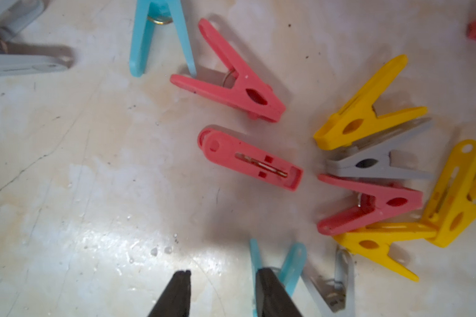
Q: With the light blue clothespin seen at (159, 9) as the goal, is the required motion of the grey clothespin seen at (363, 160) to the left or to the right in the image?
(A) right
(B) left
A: (B)
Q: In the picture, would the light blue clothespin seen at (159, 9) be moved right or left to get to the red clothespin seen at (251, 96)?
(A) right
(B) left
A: (A)
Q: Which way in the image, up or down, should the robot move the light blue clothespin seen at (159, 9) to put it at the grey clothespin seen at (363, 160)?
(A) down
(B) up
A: (A)
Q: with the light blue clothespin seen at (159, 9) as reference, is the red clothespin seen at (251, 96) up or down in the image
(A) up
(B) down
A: (B)
